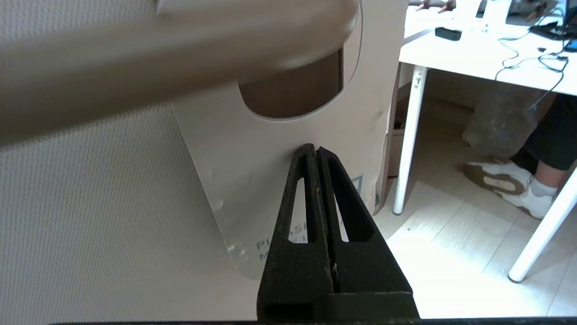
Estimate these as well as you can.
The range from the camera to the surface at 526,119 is 48.2 inches.
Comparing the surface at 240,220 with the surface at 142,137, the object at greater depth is the surface at 240,220.
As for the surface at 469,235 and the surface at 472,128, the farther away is the surface at 472,128.
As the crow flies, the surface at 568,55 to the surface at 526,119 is 25.1 inches.
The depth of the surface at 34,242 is 5.1 inches.
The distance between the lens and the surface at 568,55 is 27.2 inches.
